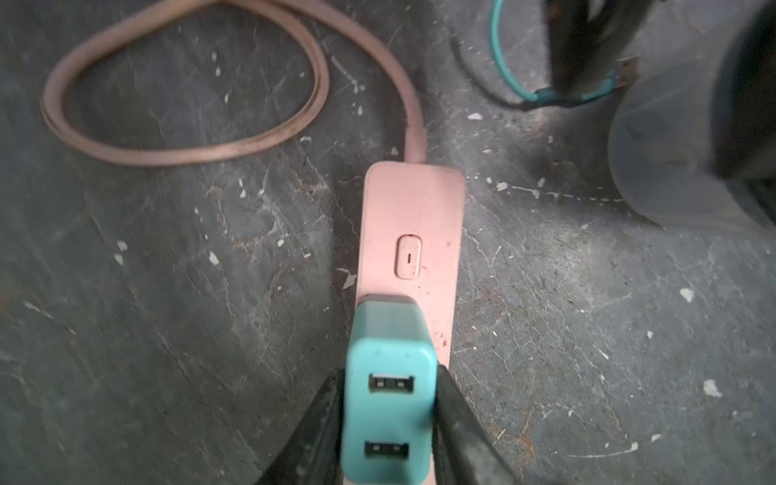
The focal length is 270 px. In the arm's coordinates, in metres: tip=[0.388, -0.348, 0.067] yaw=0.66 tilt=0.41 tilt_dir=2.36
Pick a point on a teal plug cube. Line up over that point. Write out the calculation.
Teal plug cube: pixel (389, 403)
Where the gripper would land: (387, 385)
Error right in the image ≈ 0.002 m
Error up in the image ≈ 0.007 m, ignoring height (the point only appears below the landing spot because of the viewpoint)
Image right, in the arm's axes = (cos(yaw), sin(yaw)) = (cos(0.66), sin(0.66)) = (0.790, 0.613)
Image up, in the arm's axes = (-sin(yaw), cos(yaw)) = (-0.613, 0.790)
Move = error right × image right + error up × image up = 0.002 × (0.790, 0.613) + 0.007 × (-0.613, 0.790) = (-0.003, 0.007) m
New position = tip + move = (0.388, -0.348) + (-0.003, 0.007) = (0.385, -0.341) m
Distance to move = √((-0.003)² + 0.007²) = 0.008 m
Already lined up (within 0.02 m)? 0.008 < 0.02, so yes
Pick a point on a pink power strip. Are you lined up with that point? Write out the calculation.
Pink power strip: pixel (413, 211)
Where the gripper would land: (387, 385)
Error right in the image ≈ 0.011 m
Error up in the image ≈ 0.058 m
Image right, in the arm's axes = (cos(yaw), sin(yaw)) = (cos(0.66), sin(0.66)) = (0.790, 0.613)
Image up, in the arm's axes = (-sin(yaw), cos(yaw)) = (-0.613, 0.790)
Move = error right × image right + error up × image up = 0.011 × (0.790, 0.613) + 0.058 × (-0.613, 0.790) = (-0.027, 0.053) m
New position = tip + move = (0.388, -0.348) + (-0.027, 0.053) = (0.361, -0.295) m
Distance to move = √((-0.027)² + 0.053²) = 0.059 m
Lined up (within 0.02 m)? 0.059 ≥ 0.02, so no
